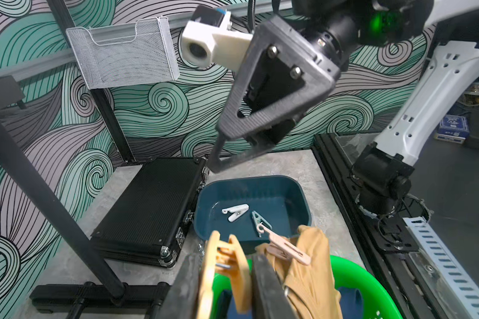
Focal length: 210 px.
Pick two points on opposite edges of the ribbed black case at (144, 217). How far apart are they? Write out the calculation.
Physical size ≈ 28.4 cm
Edge pixels: (130, 261), (165, 158)
Size in the image = √((165 − 130)² + (261 − 158)²) = 109 px
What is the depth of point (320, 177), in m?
0.58
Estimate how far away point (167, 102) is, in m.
0.72
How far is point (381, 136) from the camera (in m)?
0.40
